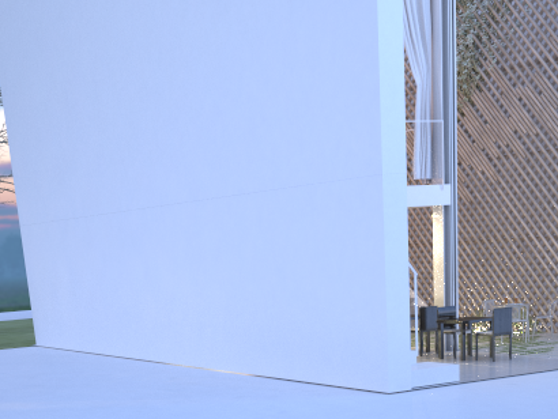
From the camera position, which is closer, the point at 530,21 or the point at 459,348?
the point at 459,348

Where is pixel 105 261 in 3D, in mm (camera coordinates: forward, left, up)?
(12173, 1769, -519)

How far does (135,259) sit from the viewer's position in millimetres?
11494

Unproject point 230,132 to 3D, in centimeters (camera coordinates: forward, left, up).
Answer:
(966, 37, 53)

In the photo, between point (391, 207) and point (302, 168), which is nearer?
point (391, 207)

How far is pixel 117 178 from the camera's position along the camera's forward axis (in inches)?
461

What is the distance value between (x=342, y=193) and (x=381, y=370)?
3.99ft

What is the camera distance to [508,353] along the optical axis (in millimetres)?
9974

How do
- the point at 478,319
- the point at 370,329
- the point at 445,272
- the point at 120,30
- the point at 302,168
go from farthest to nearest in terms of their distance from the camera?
the point at 120,30 → the point at 445,272 → the point at 478,319 → the point at 302,168 → the point at 370,329

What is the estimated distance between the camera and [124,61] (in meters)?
11.3

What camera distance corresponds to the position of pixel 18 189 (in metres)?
14.4

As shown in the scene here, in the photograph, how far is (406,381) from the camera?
7906 millimetres

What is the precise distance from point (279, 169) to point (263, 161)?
0.82ft

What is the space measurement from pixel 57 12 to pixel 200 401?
5.75m

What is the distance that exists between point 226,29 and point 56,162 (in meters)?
4.11

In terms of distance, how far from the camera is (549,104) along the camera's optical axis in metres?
11.9

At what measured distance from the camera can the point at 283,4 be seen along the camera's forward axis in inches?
349

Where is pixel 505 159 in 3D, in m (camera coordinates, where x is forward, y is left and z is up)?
(12.31, -2.27, 0.45)

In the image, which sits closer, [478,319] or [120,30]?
[478,319]

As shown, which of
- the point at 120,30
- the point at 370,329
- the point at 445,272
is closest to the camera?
the point at 370,329

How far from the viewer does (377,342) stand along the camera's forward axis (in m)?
7.94

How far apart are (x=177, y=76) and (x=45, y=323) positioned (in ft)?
15.4

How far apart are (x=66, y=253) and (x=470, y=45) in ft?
15.5
